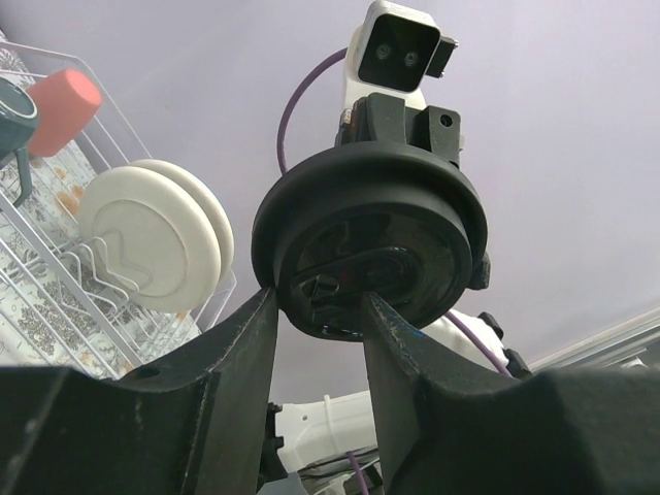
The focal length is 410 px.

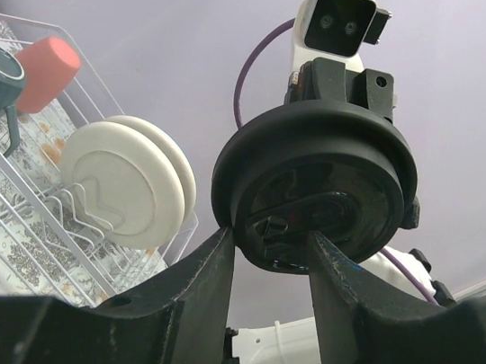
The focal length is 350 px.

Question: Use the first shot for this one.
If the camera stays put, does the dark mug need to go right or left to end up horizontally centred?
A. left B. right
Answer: B.

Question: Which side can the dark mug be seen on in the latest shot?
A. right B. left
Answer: B.

